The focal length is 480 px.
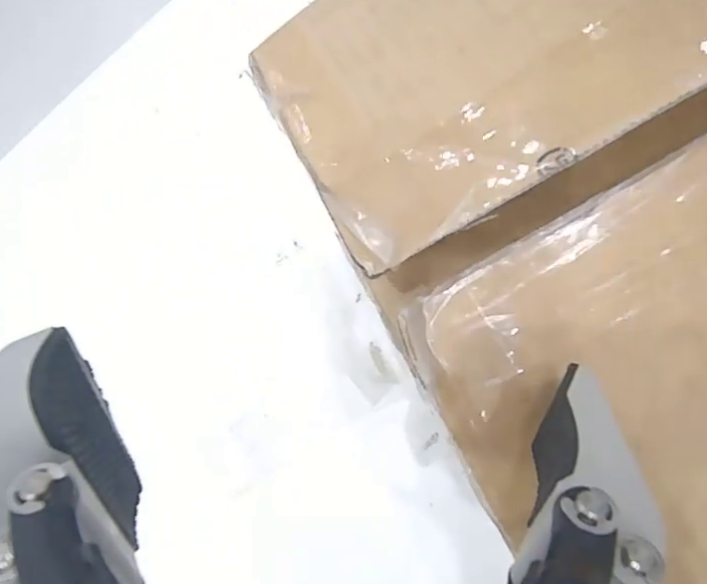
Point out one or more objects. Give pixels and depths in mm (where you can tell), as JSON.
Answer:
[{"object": "box", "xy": [698, 115]}, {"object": "bare tabletop", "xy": [151, 214], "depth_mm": 400}]

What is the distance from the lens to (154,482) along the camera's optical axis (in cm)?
34.3

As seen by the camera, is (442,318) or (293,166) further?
(293,166)

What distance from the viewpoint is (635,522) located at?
8.4 centimetres

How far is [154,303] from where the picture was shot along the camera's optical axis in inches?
14.96

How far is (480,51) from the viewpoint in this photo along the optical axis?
6.42 inches

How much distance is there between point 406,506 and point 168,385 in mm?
201

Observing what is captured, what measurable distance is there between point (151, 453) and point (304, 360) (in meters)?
0.145

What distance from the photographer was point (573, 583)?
0.069 meters

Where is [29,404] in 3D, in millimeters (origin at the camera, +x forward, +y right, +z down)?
(82, -60, 20)

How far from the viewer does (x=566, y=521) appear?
7.9 centimetres

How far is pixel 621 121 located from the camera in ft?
0.449

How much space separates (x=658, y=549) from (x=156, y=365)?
0.355 metres

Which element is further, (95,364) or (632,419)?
(95,364)

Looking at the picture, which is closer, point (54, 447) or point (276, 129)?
point (54, 447)

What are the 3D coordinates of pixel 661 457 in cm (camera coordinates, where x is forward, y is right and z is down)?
(11.7, 7.7, 4.1)

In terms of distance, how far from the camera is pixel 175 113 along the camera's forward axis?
0.417 metres

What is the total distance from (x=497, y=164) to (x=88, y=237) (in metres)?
0.389
